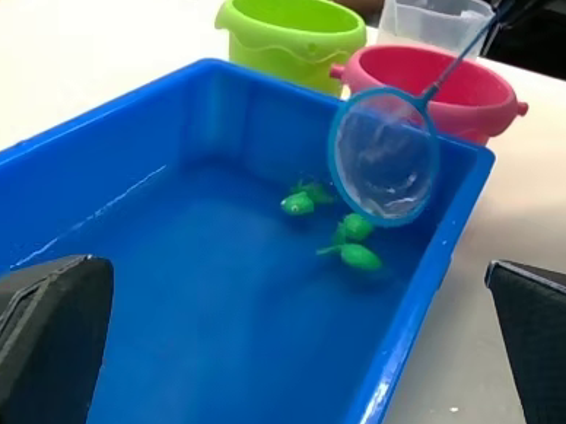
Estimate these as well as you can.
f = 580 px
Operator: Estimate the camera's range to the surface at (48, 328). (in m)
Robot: Close to 0.067 m.
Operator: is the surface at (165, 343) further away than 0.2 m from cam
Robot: Yep.
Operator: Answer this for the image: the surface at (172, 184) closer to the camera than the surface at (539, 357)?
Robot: Nope.
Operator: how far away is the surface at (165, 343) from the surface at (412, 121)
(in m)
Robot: approx 0.161 m
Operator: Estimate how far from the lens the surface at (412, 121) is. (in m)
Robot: About 0.293 m from the camera.
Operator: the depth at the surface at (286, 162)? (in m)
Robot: 0.343 m, roughly.
